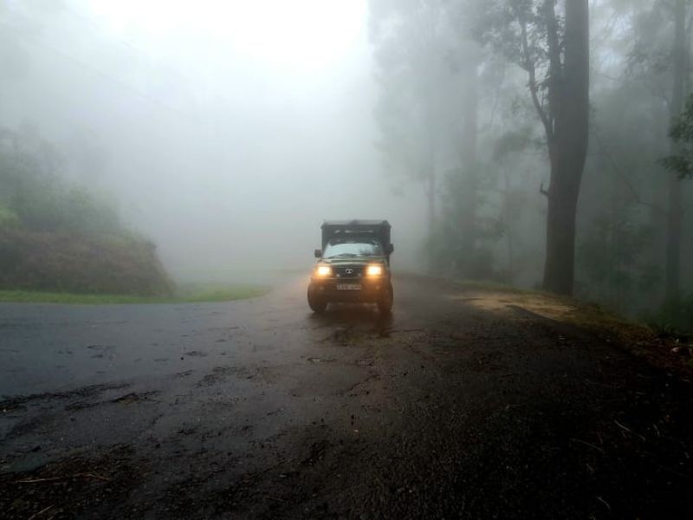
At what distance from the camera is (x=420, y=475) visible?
272cm

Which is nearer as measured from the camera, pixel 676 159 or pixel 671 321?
pixel 676 159

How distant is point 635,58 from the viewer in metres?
19.1

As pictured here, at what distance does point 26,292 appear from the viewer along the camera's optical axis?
35.3ft

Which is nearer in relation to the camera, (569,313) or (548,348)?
(548,348)

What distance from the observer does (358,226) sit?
12.7 meters

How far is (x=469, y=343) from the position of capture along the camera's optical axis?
6.32 meters

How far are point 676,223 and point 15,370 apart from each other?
2581 centimetres

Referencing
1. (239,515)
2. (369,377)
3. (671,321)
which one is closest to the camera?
(239,515)

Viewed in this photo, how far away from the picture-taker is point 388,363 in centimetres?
533

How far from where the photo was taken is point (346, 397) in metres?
4.16

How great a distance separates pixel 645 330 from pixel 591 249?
1629cm

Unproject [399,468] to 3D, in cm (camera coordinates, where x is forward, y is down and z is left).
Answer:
(280, 150, -38)

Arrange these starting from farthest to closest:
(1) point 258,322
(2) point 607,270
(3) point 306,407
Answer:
(2) point 607,270 > (1) point 258,322 > (3) point 306,407

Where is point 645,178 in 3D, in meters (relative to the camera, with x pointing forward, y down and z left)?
(23.81, -5.02, -18.37)

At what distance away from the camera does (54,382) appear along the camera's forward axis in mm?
4629

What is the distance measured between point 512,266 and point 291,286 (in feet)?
65.5

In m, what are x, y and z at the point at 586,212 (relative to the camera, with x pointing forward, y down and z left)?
(24.95, -3.04, -15.46)

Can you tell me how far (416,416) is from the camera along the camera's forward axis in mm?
3672

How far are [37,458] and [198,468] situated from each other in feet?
4.26

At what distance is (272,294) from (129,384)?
9.72 m

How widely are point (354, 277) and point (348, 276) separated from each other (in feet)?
0.47

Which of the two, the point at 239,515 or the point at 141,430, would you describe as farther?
the point at 141,430
